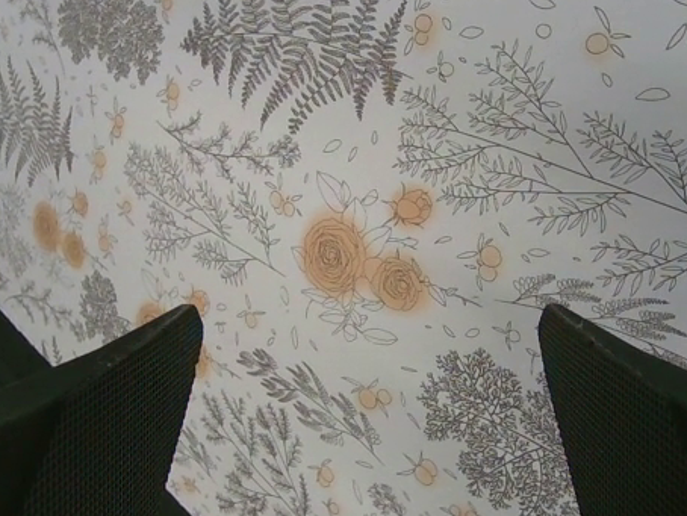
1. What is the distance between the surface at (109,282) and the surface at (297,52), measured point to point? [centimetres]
Roughly 23.5 centimeters in a straight line.
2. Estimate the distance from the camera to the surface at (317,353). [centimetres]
I'd estimate 33.3 centimeters.
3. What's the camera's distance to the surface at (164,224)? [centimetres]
It's roughly 39.7 centimeters from the lens.
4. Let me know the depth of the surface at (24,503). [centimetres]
The camera is 7.8 centimeters from the surface at (24,503).
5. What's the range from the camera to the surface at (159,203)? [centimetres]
39.6 centimeters or so.
